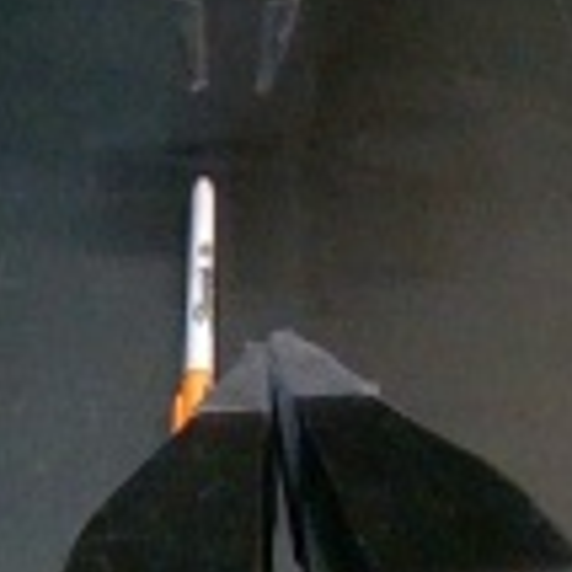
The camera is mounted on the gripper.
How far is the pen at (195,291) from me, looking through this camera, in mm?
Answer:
Approximately 368 millimetres.
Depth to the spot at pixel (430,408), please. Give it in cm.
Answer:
Depth: 36.9 centimetres.
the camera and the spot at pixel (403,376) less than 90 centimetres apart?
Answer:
Yes
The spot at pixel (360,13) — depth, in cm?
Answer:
Maybe 49.3 centimetres.
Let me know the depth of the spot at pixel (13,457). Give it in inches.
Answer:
It's roughly 13.2 inches from the lens.
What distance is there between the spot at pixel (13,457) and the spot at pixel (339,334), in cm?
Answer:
Best guess: 14.7 centimetres.
